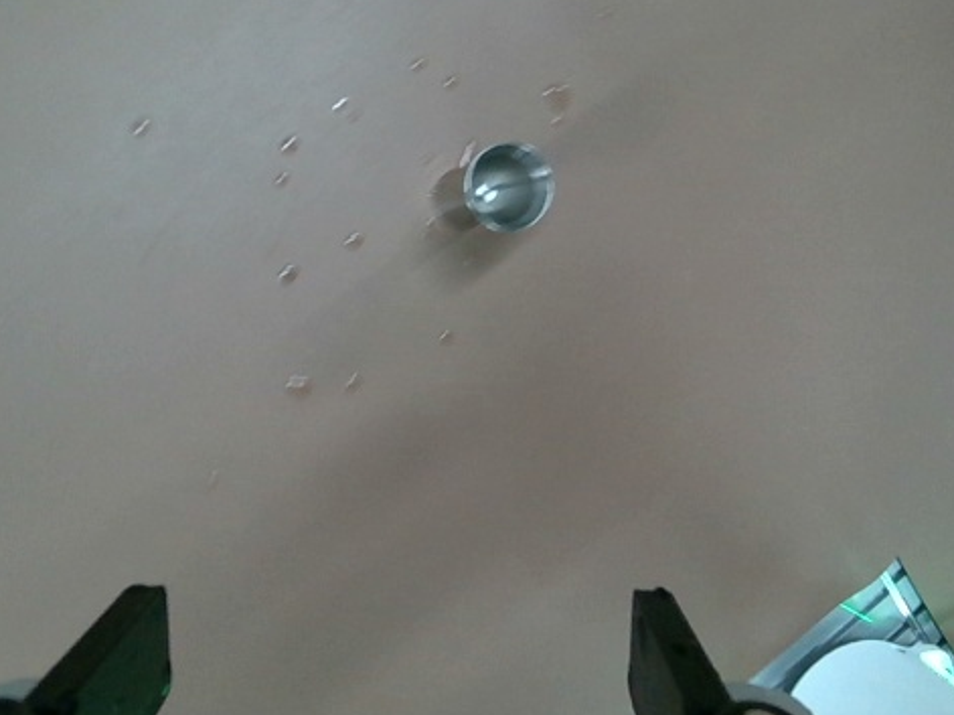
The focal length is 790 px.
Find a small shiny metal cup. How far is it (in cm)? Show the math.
Location: (501, 191)
Endpoints: (434, 188), (553, 188)
Size in pixels = 553 - 434 = 119 px
Real size ≈ 8.1 cm
Distance = focal length * real size / size in pixels = 790 * 8.1 / 119 = 53.8 cm
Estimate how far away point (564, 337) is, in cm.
55.9
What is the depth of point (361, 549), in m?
0.541
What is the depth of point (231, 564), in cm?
52.2
